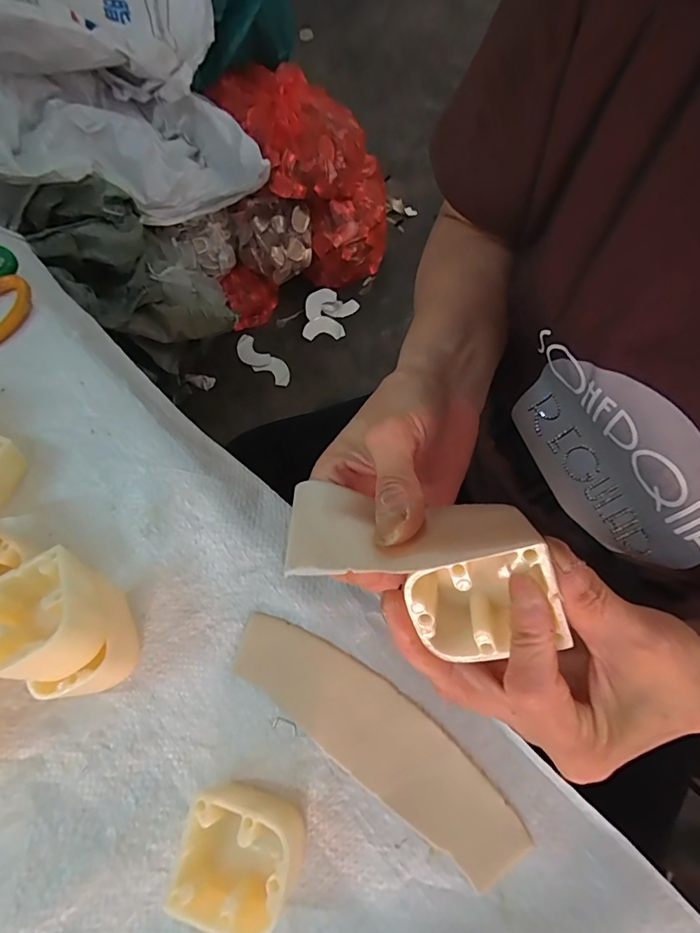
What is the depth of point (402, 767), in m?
0.253
